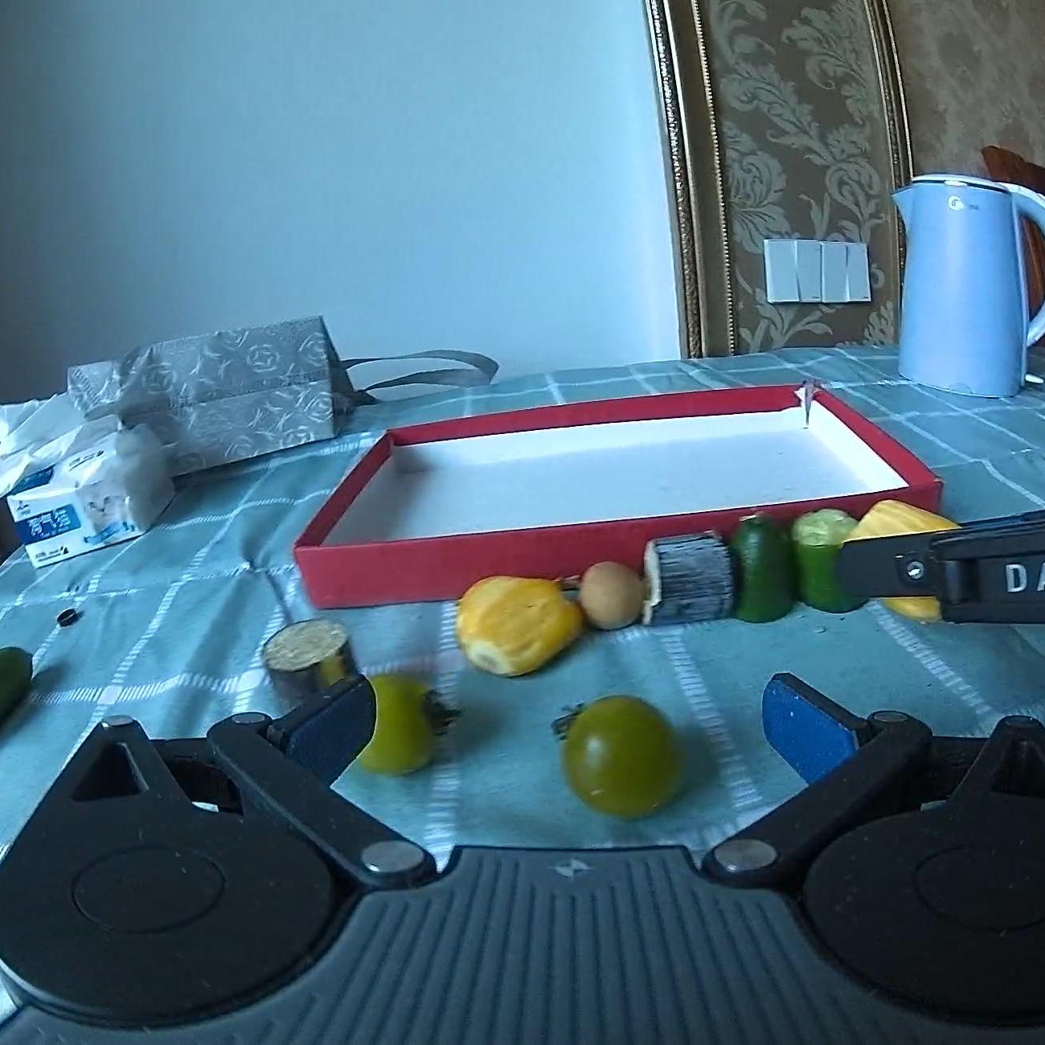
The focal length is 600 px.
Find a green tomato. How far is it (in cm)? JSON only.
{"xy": [624, 760], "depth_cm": 14.9}
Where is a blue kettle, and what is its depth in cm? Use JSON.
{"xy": [968, 332], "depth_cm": 48.6}
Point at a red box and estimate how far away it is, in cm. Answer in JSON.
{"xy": [543, 491], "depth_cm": 36.4}
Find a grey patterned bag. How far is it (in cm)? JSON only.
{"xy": [222, 397], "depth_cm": 48.1}
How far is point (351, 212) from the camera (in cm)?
68.1
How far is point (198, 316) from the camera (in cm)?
69.5
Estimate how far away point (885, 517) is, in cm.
18.6
